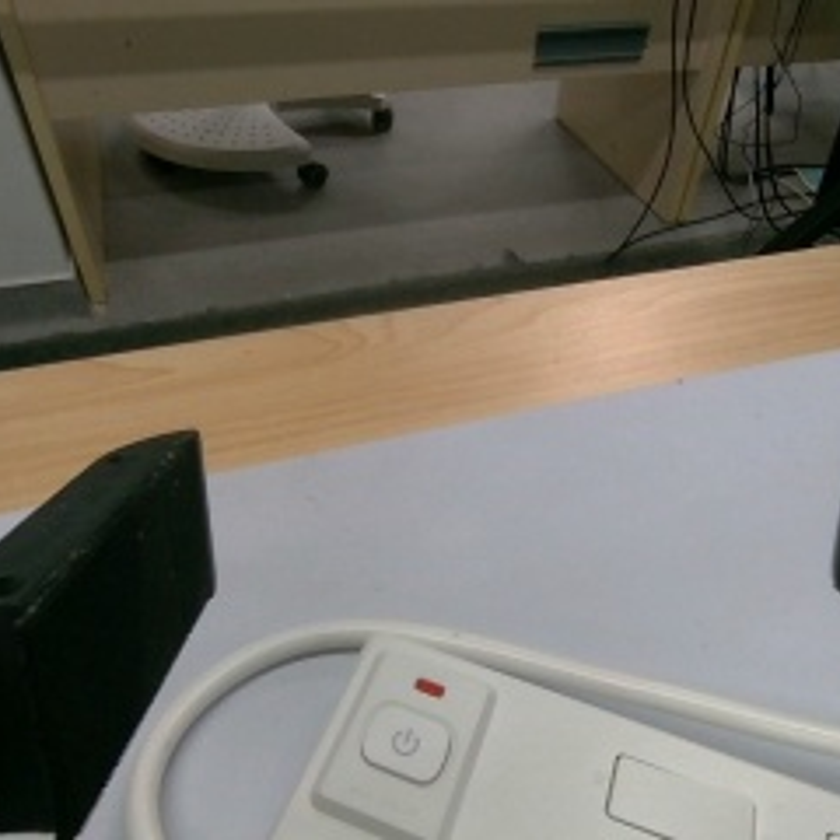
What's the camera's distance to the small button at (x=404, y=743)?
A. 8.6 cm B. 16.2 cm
B
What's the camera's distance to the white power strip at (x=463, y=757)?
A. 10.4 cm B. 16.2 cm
B
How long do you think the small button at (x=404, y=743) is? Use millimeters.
18 mm
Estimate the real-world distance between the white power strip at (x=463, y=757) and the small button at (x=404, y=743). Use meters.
0.013 m
